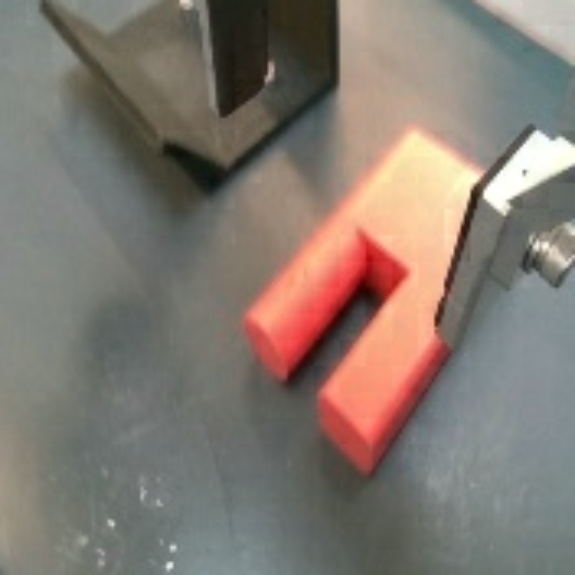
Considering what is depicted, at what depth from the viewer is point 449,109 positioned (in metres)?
0.264

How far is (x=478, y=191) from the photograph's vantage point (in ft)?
0.359

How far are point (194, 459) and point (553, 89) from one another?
0.750 ft

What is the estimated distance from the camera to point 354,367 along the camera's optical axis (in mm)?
175

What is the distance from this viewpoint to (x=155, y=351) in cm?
21.3

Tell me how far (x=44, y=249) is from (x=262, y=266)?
105mm

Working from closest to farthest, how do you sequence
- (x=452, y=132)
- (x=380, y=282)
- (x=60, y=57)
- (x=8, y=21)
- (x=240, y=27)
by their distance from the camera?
(x=240, y=27)
(x=380, y=282)
(x=452, y=132)
(x=60, y=57)
(x=8, y=21)

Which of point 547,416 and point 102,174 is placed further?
point 102,174

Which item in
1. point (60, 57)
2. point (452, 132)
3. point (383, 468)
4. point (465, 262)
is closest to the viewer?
point (465, 262)

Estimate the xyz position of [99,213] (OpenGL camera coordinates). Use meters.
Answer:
(-0.091, 0.027, -0.251)

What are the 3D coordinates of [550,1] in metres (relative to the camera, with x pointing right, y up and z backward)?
(0.033, 0.027, -0.063)

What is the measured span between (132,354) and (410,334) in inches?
4.44

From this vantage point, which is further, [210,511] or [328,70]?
[328,70]

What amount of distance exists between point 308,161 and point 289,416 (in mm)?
104

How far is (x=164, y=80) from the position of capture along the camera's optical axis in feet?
0.928

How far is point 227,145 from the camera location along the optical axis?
0.255 meters

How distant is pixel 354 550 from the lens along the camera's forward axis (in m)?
0.171

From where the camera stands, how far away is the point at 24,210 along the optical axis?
0.256 m

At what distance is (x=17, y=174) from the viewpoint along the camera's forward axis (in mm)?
269

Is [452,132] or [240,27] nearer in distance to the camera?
[240,27]

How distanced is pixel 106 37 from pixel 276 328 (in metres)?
0.195

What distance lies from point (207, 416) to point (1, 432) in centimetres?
8.2

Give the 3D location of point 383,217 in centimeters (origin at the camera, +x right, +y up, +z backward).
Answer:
(3.9, 2.1, -20.4)
